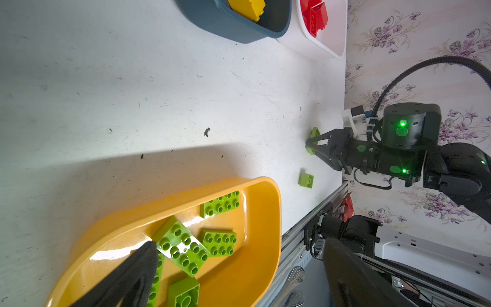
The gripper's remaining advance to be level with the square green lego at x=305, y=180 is 0.29 metres.
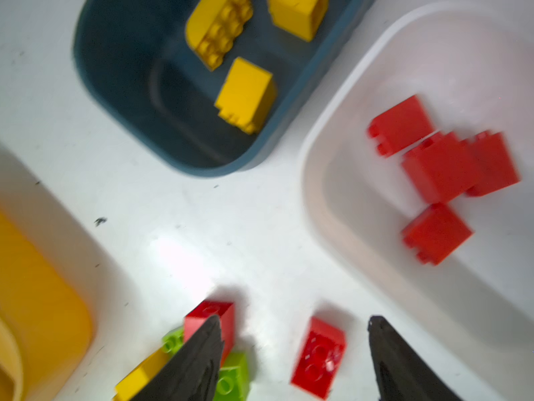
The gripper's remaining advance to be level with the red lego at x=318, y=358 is 0.05 metres.
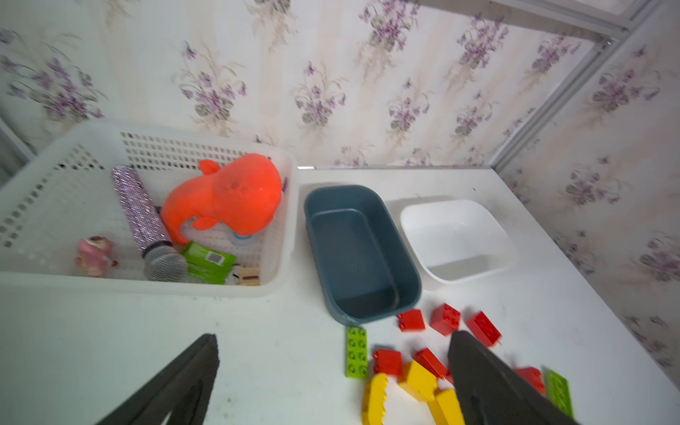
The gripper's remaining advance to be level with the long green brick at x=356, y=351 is 0.17 metres.
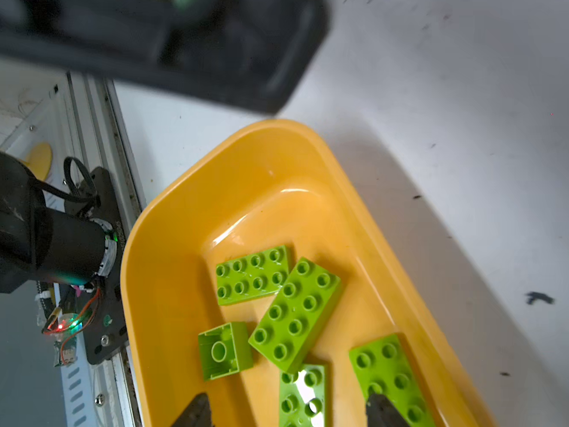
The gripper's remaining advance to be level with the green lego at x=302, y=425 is 0.05 metres.
